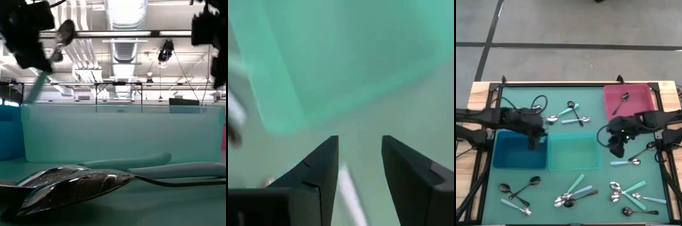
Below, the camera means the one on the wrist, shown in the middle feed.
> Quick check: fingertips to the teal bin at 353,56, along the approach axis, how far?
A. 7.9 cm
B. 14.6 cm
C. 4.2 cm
B
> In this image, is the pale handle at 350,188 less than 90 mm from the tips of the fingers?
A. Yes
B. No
B
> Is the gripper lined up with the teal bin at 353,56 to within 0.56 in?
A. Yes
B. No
B
